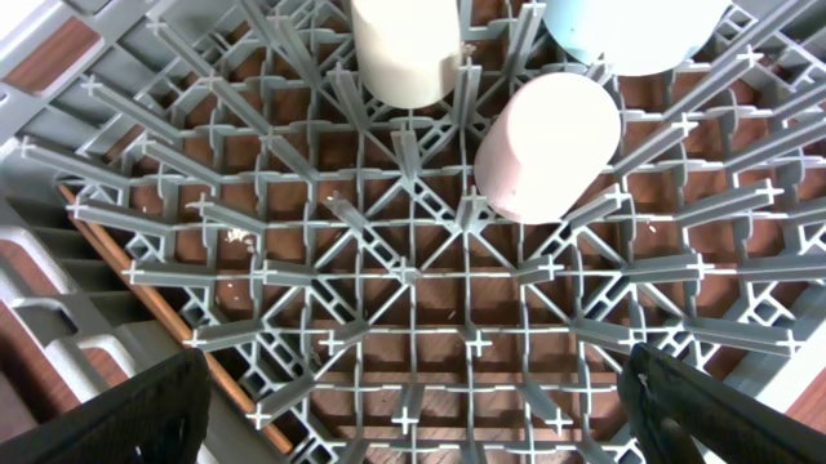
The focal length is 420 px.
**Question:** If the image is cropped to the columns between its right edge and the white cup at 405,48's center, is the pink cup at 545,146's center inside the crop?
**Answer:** yes

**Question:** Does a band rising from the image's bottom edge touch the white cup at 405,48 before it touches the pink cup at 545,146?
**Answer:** no

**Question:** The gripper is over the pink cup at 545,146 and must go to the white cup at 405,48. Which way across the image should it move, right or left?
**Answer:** left

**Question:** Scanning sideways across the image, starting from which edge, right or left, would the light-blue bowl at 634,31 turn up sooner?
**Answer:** right

